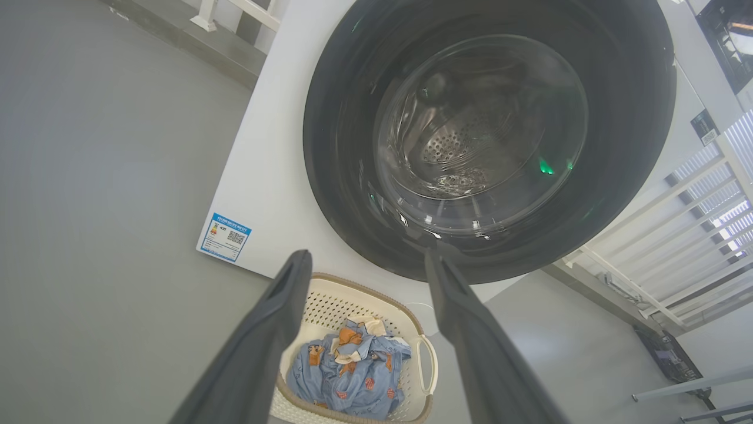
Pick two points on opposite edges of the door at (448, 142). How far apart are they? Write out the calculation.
True size ≈ 45.8 cm
Edges: (303, 142), (664, 142)
Size in the image = 664 - 303 = 361 px
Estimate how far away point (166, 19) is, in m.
0.939
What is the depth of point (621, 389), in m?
1.154
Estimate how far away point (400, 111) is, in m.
0.394
